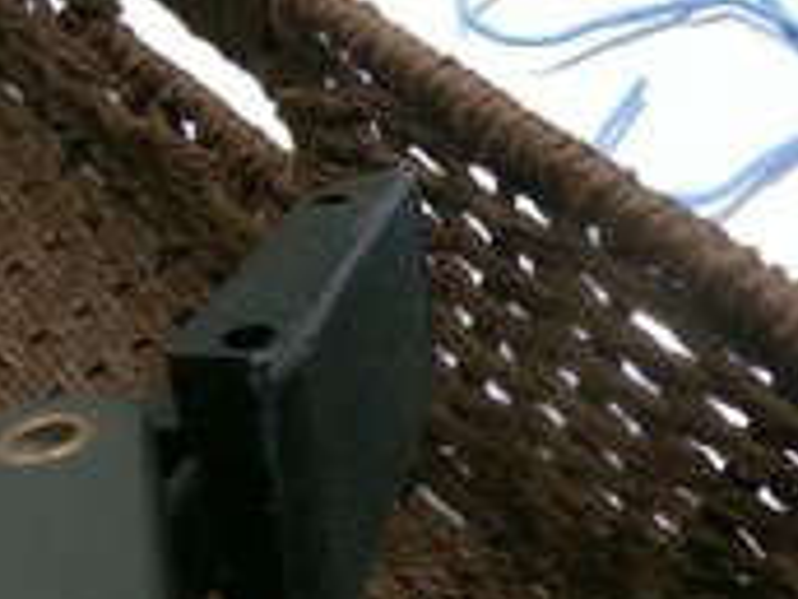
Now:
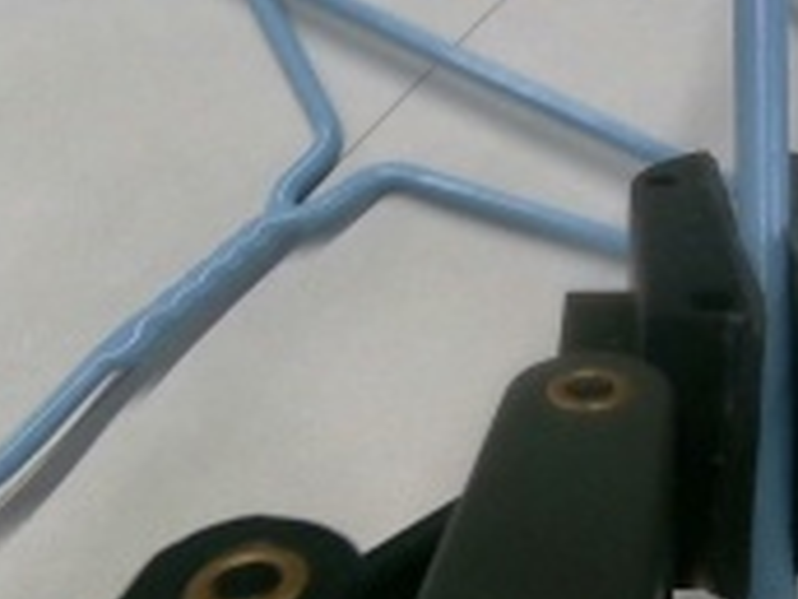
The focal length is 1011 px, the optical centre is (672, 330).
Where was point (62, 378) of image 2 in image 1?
[735, 174]
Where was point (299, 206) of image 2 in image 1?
out of view
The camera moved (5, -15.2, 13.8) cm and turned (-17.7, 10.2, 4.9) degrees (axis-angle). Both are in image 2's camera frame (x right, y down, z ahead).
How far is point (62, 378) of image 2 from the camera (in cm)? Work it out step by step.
Match in image 1: (735, 174)
Lens distortion: small
Corrected for the turn = (735, 174) rotated by (17.7, -10.2, -4.9) degrees = (521, -173)
Parallax in y = -173 - 378 = -551 px
Pixels from centre = -173 - 330 = -503 px
Depth = (focal length * move down - pixels from centre * move ahead) / parallax = (1011 * (-15.2) - (-503) * 13.8) / (-551) = (-15367.2 - (-6941.4)) / (-551) = -8425.8 / (-551) = 15.3 cm
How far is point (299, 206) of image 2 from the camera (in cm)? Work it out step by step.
Match in image 1: out of view, so can't triangulate
Estimated depth ~ 17.0 cm
